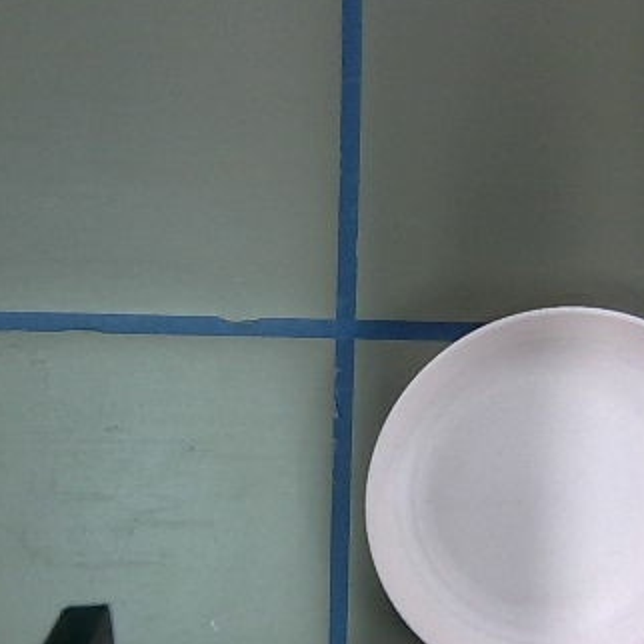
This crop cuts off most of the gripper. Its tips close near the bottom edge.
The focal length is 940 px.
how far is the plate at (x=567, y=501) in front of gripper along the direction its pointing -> 31.5 centimeters
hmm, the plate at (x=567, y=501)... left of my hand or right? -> Right
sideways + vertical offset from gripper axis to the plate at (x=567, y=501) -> 10.5 centimeters to the right, then 7.9 centimeters down
